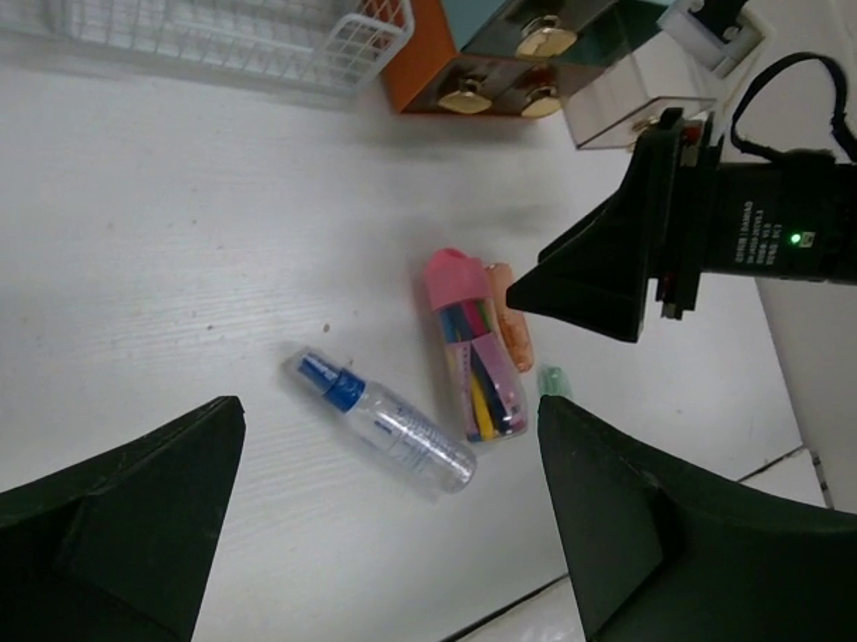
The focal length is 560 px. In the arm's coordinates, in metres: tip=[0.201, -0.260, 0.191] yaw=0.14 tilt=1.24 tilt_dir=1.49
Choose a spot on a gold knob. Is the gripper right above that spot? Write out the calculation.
Gold knob: pixel (543, 41)
Going straight down, the gripper lands at: (219, 458)
Offset right in the image ≈ 0.141 m
Offset up in the image ≈ 0.248 m
Image right, in the arm's axes = (cos(yaw), sin(yaw)) = (cos(0.14), sin(0.14)) = (0.990, 0.140)
Image up, in the arm's axes = (-sin(yaw), cos(yaw)) = (-0.140, 0.990)
Move = offset right · image right + offset up · image up = 0.141 · (0.990, 0.140) + 0.248 · (-0.140, 0.990) = (0.105, 0.265) m
New position = tip + move = (0.201, -0.260) + (0.105, 0.265) = (0.306, 0.005) m
Distance to move = √(0.105² + 0.265²) = 0.285 m
Lined up (within 0.02 m)? 0.285 ≥ 0.02, so no
